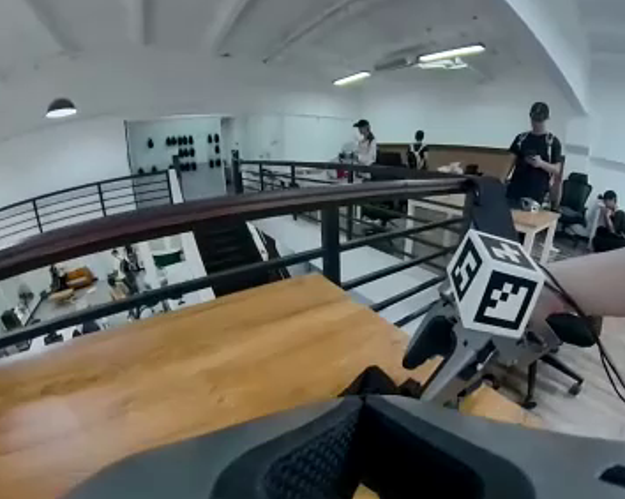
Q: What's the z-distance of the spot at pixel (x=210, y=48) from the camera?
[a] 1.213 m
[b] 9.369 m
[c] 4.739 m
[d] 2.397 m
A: c
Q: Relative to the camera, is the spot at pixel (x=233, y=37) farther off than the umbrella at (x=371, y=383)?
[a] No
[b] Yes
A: b
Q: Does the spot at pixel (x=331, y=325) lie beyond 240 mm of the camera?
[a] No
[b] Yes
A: b
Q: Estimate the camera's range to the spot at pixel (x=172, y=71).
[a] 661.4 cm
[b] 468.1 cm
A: b
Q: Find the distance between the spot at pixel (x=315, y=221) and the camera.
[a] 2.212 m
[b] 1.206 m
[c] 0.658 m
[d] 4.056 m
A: d
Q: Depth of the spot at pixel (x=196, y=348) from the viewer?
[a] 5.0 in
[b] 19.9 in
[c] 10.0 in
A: b
